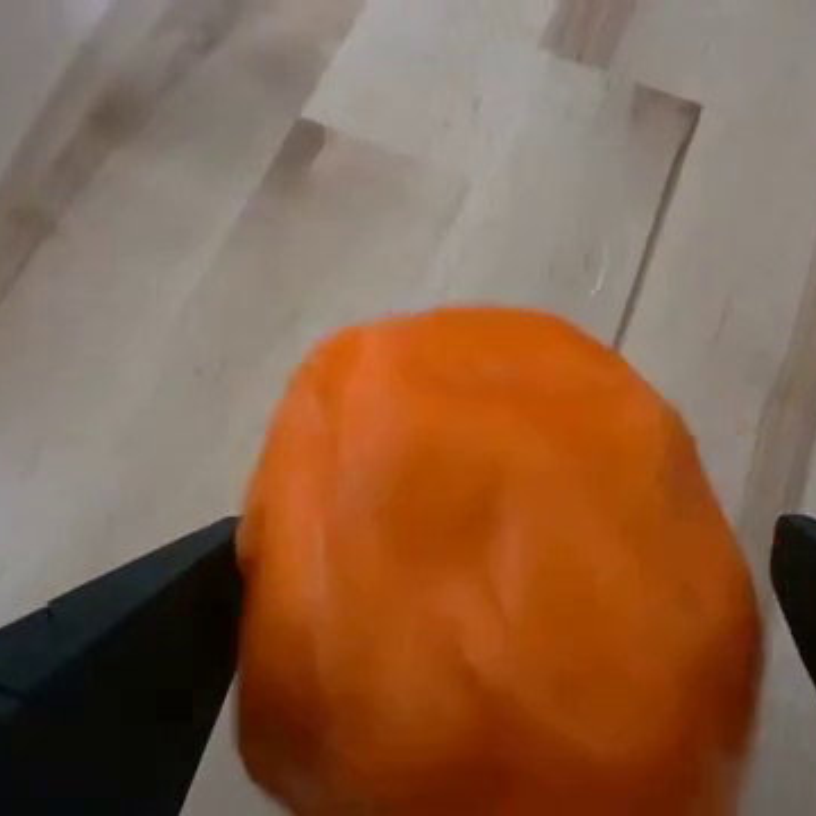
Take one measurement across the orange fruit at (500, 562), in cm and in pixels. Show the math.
Actual size ≈ 6.1 cm
Opposite edges: (241, 562), (744, 562)
Size in the image = 744 - 241 = 503 px
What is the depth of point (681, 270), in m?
0.162
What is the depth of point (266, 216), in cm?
16.0
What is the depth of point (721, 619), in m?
0.081
